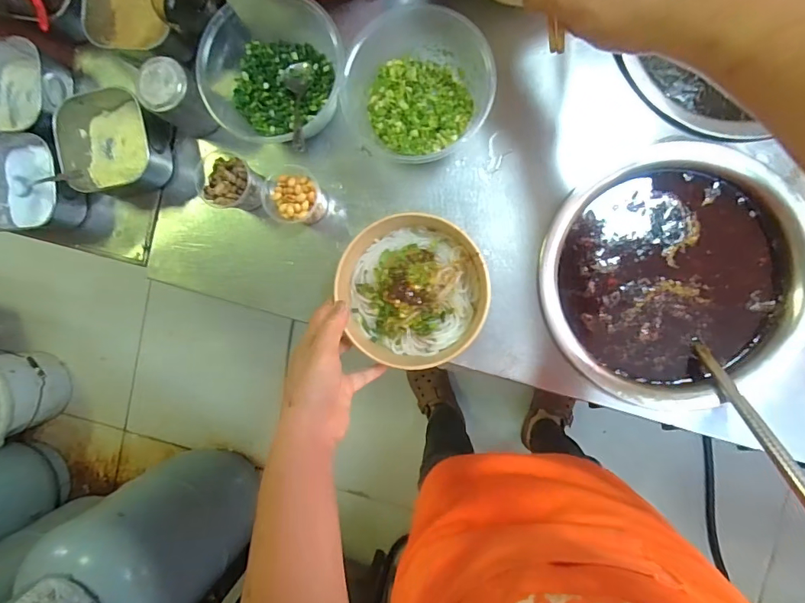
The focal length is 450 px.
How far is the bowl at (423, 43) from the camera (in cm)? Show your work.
Endpoints: (417, 2), (417, 164)
Real span: about 15.8 cm
Span in pixels = 164 - 2 = 162 px
Distance = focal length * real span / span in pixels = 450 * 15.8 / 162 = 43.9 cm
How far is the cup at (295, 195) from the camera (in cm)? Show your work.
Endpoints: (261, 197), (326, 197)
Real span: about 6.9 cm
Span in pixels = 326 - 261 = 65 px
Distance = focal length * real span / span in pixels = 450 * 6.9 / 65 = 47.8 cm
